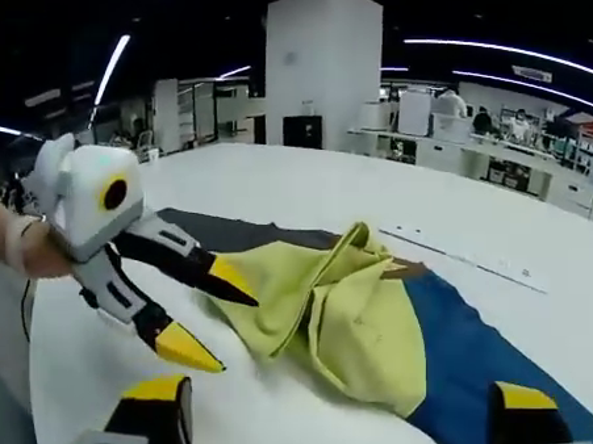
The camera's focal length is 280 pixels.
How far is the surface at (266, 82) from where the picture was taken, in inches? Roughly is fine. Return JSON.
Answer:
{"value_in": 120}
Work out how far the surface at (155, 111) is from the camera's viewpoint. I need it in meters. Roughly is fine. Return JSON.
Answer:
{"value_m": 5.09}
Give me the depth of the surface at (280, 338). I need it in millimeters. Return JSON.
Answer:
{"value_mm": 234}
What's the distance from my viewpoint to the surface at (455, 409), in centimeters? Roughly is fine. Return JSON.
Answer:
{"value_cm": 15}
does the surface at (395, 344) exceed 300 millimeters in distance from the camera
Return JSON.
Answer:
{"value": false}
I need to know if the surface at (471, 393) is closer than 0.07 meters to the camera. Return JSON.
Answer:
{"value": false}
